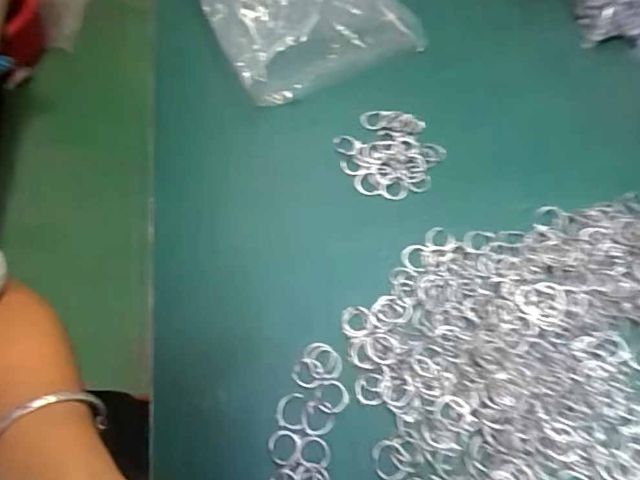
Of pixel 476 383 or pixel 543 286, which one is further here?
pixel 543 286

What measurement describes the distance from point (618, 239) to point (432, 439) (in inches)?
8.54

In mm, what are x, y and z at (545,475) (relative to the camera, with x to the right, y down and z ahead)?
(142, 147, 302)

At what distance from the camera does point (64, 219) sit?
45.50 inches

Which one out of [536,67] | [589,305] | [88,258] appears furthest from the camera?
[88,258]

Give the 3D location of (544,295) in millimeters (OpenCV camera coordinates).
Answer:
(167, 40, 351)

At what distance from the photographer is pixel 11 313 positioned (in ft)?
1.046

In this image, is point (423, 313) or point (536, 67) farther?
point (536, 67)

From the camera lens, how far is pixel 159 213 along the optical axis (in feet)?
1.616

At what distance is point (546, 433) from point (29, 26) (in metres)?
1.521

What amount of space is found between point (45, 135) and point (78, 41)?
587 millimetres

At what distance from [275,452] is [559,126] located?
0.382 metres

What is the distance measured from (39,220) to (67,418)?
1026 mm

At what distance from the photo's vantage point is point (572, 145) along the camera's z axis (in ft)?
1.435

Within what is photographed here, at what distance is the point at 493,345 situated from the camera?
33.4 centimetres

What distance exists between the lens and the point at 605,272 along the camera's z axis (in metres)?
0.365

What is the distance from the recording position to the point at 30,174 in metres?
1.124

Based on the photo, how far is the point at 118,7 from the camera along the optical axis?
5.114 feet

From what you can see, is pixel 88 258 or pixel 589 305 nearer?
pixel 589 305

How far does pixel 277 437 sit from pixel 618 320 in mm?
259

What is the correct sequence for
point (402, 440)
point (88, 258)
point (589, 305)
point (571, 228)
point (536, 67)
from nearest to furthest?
point (402, 440) → point (589, 305) → point (571, 228) → point (536, 67) → point (88, 258)

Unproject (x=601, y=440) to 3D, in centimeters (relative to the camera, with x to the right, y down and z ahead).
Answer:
(18.3, 12.9, 31.1)

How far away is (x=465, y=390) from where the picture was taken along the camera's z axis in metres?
0.320
